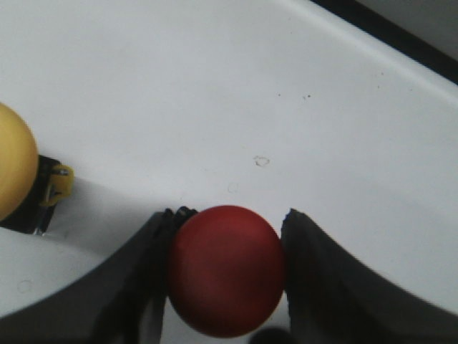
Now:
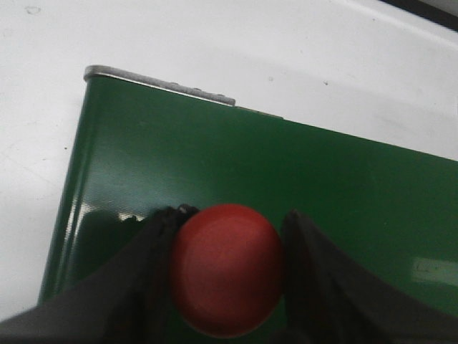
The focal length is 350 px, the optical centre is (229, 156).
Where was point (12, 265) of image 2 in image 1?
out of view
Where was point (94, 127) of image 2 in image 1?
out of view
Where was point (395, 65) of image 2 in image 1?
out of view
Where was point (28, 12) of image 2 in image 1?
[256, 162]
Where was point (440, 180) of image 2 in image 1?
out of view
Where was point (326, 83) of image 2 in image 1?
out of view
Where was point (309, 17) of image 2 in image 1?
out of view
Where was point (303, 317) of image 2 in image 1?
on the gripper
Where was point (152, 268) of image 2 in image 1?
on the gripper
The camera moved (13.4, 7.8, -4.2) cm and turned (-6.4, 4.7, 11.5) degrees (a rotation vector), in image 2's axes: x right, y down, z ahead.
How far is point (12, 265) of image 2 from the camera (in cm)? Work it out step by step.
Same point in image 1: out of view, so can't triangulate
Depth by eye ~ 21.1 cm
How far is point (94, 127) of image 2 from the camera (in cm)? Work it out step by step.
Same point in image 1: out of view, so can't triangulate
Depth by eye ~ 17.6 cm
